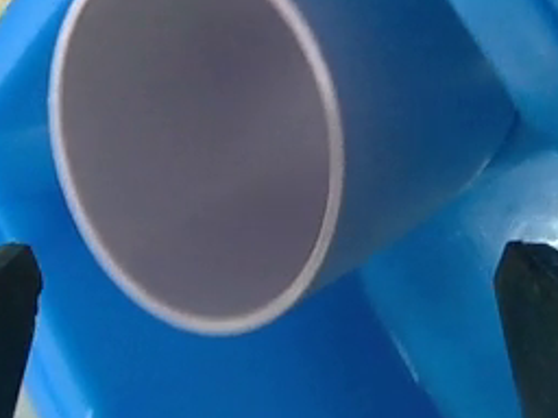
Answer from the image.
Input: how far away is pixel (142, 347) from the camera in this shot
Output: 22 cm
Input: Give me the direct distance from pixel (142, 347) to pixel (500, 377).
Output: 11 cm
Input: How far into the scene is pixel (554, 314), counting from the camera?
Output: 12 cm
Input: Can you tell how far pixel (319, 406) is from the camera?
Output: 24 cm
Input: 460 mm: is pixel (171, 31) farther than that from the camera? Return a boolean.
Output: False
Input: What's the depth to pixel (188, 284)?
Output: 19 cm
